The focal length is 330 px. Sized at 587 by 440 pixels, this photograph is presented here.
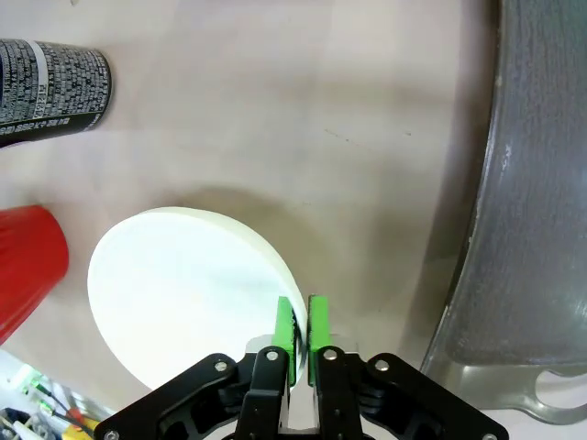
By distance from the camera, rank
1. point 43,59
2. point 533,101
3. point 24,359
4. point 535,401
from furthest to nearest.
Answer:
1. point 24,359
2. point 535,401
3. point 533,101
4. point 43,59

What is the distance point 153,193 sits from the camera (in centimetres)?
17.5

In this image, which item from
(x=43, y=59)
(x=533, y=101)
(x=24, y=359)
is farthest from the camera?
(x=24, y=359)

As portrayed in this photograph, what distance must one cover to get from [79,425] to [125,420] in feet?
2.184

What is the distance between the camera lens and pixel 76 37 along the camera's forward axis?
148 millimetres

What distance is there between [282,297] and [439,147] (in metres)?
0.101

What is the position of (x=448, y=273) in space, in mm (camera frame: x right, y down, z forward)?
(81, 25, 166)

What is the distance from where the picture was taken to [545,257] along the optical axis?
0.495 ft

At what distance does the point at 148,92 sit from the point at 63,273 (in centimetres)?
14.9

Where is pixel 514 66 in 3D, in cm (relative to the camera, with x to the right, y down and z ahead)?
(10.4, -7.8, 12.3)

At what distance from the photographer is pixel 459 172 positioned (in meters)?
0.149

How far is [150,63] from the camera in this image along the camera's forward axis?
0.151 metres

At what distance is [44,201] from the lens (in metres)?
0.189

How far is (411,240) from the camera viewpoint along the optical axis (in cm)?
16.3

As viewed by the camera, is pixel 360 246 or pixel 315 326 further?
pixel 360 246

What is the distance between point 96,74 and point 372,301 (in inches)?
7.60

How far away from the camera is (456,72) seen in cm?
13.3

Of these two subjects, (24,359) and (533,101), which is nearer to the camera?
(533,101)

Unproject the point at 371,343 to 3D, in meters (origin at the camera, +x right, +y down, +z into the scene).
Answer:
(0.044, 0.069, 0.187)

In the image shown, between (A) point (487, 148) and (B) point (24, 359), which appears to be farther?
(B) point (24, 359)

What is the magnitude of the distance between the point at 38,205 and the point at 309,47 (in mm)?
213

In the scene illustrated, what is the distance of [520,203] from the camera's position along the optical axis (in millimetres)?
145

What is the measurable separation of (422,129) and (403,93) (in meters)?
0.019
